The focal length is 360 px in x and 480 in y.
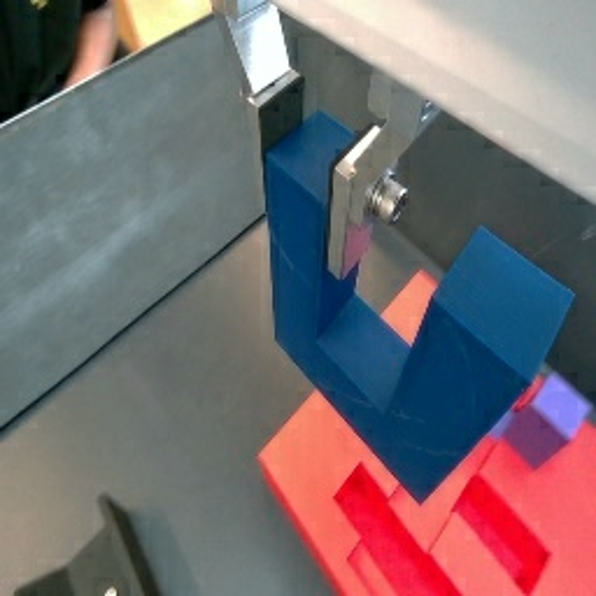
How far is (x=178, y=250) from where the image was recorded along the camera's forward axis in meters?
0.470

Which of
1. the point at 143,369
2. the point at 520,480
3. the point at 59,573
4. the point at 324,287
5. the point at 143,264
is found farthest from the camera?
the point at 143,264

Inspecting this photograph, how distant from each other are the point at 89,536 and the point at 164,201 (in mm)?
291

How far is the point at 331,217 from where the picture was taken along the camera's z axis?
124mm

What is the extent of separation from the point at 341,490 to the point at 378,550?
51mm

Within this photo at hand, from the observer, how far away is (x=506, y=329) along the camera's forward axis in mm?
100

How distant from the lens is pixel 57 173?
414 mm

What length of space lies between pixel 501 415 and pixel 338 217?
0.221 ft

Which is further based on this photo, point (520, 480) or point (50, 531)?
point (50, 531)

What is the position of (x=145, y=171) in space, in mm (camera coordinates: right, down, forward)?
(-183, -119, 454)

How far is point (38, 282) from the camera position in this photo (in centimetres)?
40.5

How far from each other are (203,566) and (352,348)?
9.97 inches

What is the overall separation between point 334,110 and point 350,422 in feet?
1.356

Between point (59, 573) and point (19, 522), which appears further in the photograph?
point (19, 522)

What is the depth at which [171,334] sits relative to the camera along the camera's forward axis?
0.442 meters

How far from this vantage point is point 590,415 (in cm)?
37.6

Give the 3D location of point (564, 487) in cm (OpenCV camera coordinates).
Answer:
(22.5, 11.8, 29.6)

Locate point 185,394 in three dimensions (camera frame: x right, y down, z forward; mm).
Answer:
(-119, 82, 407)

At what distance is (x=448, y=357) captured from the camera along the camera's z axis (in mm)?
112

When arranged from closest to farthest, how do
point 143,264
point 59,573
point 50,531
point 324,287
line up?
point 324,287
point 59,573
point 50,531
point 143,264

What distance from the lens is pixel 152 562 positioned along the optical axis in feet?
1.093

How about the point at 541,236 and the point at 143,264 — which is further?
the point at 143,264

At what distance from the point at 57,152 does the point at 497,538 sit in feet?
1.786
